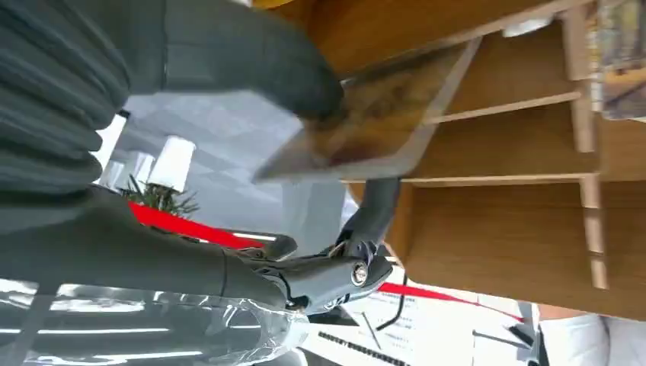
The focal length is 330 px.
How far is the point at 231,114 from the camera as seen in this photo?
6.866 feet

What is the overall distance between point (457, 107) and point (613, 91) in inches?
2.63

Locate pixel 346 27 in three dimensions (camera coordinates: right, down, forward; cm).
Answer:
(0.9, -6.3, 13.1)

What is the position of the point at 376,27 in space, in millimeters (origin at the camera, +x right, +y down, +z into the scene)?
(19, -57, 119)

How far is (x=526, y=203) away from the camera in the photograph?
0.171m

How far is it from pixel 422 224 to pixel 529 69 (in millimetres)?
121

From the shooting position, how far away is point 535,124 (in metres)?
0.115

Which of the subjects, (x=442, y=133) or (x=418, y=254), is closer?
(x=442, y=133)

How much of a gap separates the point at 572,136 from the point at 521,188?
0.248 ft

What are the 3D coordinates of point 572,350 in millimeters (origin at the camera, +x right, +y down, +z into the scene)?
(448, 297, 586)

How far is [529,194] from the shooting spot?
172 mm

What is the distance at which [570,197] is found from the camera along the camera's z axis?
16.0 cm

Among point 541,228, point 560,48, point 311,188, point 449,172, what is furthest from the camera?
point 311,188

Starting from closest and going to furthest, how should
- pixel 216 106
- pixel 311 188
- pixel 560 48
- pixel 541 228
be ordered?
1. pixel 560 48
2. pixel 541 228
3. pixel 311 188
4. pixel 216 106

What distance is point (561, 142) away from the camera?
0.354 ft

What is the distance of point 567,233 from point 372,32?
0.426ft

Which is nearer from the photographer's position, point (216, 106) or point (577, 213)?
point (577, 213)

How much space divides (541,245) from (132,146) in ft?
11.182

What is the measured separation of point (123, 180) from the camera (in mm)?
3019

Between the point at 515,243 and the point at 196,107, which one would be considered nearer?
the point at 515,243

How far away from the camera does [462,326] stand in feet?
14.365

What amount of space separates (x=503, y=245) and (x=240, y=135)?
2.348 meters

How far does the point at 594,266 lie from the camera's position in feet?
0.421
